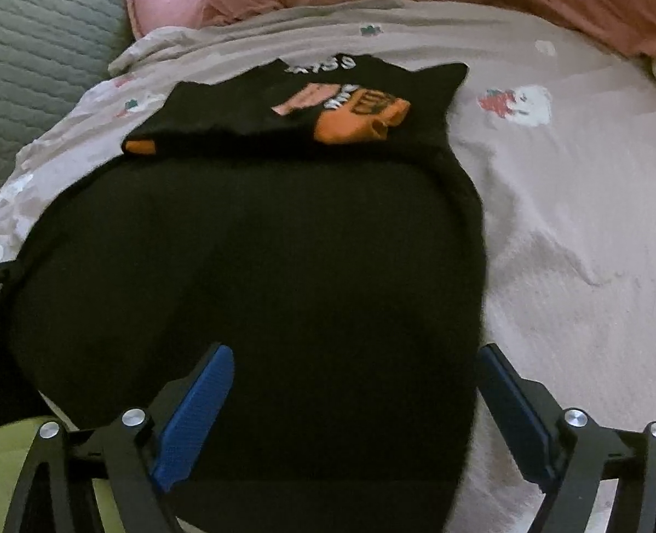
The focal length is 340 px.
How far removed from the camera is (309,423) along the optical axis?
12.7cm

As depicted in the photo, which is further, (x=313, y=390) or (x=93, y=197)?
(x=93, y=197)

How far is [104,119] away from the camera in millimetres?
469

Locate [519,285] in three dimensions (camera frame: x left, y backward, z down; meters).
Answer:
(-0.098, -0.151, 0.010)

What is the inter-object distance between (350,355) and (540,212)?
5.60 inches

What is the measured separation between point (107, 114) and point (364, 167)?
1.805ft

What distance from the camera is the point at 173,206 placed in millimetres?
237

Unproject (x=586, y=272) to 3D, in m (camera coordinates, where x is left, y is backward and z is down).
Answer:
(-0.144, -0.147, 0.004)

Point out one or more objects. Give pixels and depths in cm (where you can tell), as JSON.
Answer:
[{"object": "garment", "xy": [249, 271], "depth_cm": 17.9}, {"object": "grey quilted headboard", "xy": [19, 41]}]

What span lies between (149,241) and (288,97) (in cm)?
20.7

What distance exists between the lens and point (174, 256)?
203 millimetres

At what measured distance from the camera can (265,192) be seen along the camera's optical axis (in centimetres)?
22.3

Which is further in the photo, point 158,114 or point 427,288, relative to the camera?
point 158,114

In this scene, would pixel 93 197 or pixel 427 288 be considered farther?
pixel 93 197

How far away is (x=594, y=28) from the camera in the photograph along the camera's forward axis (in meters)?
0.322

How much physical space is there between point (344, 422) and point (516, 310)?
0.318 ft

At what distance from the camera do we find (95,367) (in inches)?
6.18

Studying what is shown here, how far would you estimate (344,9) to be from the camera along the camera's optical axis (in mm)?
508
